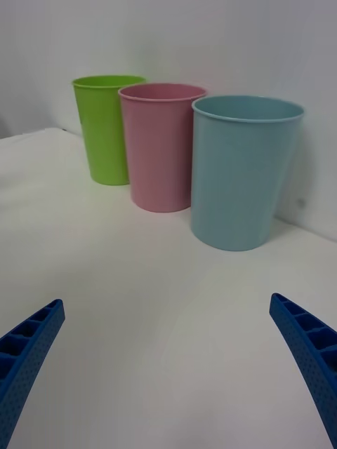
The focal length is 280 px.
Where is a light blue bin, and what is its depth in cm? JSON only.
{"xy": [242, 175], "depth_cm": 39.7}
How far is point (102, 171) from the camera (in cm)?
66.3
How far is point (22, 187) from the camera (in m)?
0.670
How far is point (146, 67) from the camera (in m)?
0.626
